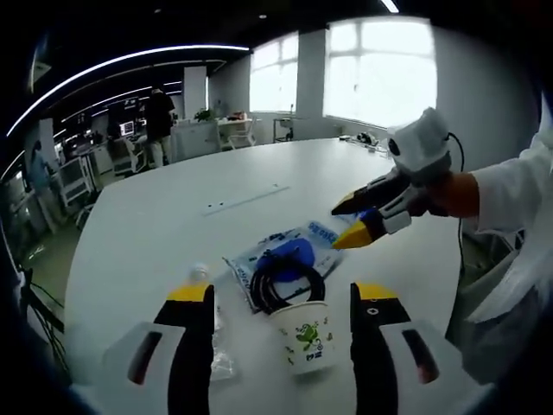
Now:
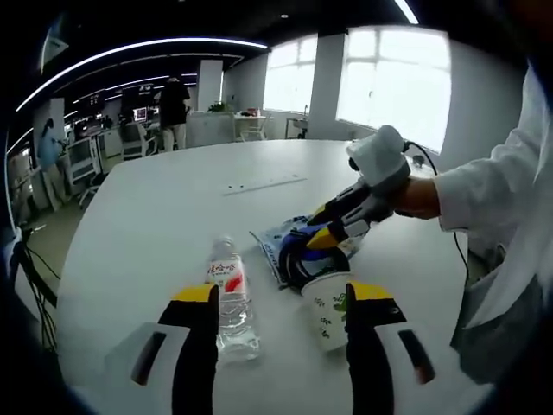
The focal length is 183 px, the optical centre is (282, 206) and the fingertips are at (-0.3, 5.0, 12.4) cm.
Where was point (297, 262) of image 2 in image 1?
[270, 286]
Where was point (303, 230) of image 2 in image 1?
[277, 251]
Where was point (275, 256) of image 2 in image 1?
[248, 280]
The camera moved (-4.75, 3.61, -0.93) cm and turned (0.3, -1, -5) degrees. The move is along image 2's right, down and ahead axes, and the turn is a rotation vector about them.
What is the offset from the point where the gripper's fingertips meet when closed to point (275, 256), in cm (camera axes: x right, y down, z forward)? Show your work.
Same point in image 1: (248, 280)
Lens distortion: too large to triangulate
Estimated depth ~ 27.6 cm
Right of the camera ~ -1.2 cm
Down from the camera ~ 7.8 cm
From the fingertips = (right, down, depth) - fingertips = (-1.2, 7.8, 27.6) - (-0.3, 5.0, 12.4) = (-0.9, 2.8, 15.2) cm
Would closing now pinch that exact spot? no
